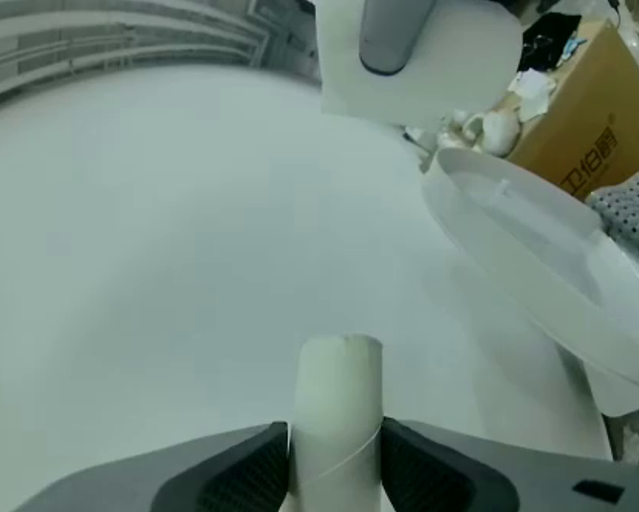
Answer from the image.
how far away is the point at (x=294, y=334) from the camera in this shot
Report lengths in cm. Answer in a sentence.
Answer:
Its depth is about 21.1cm.
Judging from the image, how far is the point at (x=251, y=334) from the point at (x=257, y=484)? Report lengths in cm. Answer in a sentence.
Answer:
I get 13.8cm.
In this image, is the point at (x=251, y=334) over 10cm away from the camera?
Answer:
yep
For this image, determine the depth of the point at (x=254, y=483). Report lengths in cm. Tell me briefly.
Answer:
Somewhere near 6.1cm.
